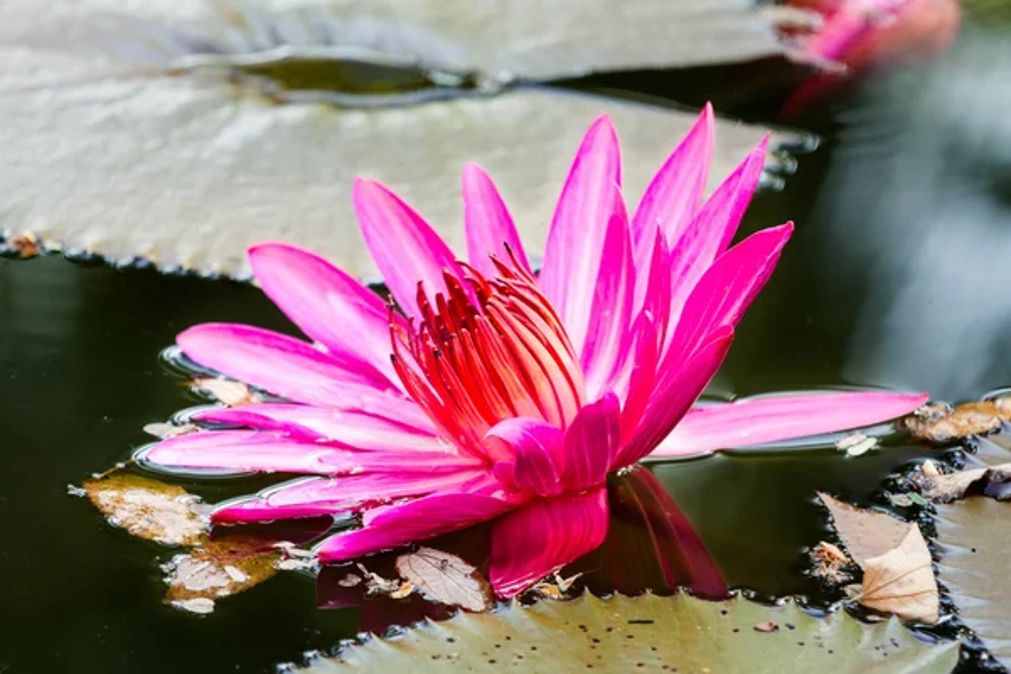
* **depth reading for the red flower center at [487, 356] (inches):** 15.1
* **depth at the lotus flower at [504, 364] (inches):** 15.1
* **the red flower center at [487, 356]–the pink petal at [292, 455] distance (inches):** 2.0
